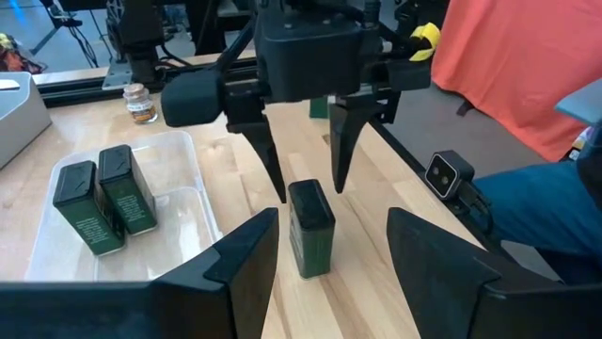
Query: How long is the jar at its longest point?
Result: 0.067 m
